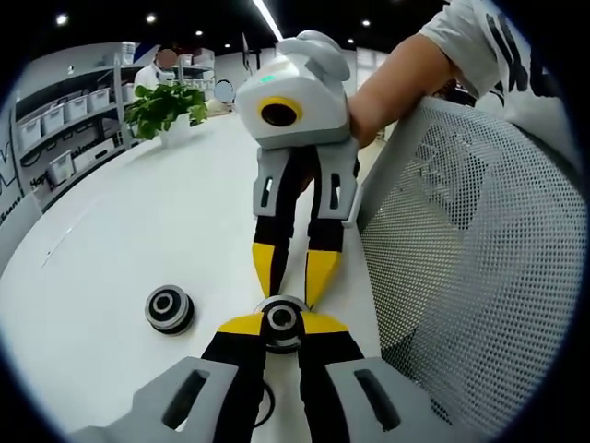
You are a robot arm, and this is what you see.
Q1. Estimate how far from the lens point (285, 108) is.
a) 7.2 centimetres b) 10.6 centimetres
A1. b

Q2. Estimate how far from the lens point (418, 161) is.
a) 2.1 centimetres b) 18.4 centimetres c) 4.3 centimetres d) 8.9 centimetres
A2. b

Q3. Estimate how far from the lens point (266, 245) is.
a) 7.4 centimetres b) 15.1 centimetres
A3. b

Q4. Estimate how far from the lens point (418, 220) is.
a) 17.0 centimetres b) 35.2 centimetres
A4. a

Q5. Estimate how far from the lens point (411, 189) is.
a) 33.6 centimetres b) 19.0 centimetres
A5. b

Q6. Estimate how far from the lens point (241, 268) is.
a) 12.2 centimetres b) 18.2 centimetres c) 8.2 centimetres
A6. b

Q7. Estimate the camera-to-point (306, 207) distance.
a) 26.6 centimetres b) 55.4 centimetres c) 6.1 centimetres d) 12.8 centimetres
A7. a

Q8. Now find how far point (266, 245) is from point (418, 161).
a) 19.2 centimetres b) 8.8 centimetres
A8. a

